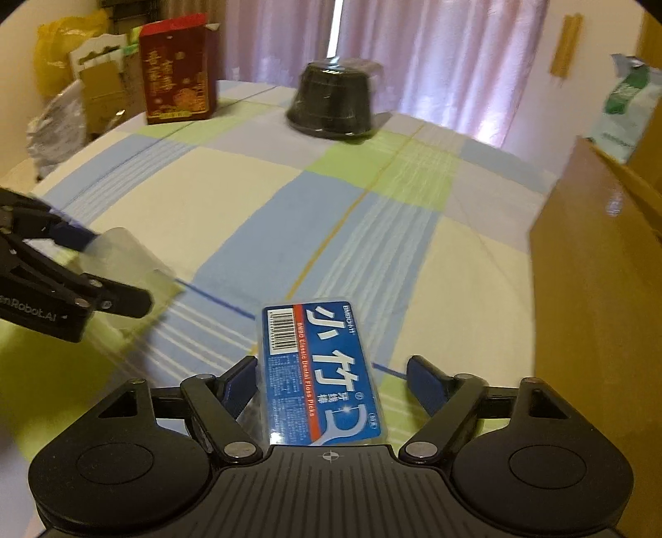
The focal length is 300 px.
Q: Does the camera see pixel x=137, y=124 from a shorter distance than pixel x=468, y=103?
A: Yes.
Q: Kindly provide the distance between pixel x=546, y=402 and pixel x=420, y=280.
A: 16.0 cm.
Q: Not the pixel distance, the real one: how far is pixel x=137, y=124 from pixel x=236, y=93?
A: 18.9 cm.
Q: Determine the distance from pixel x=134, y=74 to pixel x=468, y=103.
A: 129.1 cm.
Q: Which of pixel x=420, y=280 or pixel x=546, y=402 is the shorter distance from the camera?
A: Pixel x=546, y=402.
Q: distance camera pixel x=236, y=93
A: 46.6 cm.
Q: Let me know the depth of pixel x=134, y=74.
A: 71.6 cm.
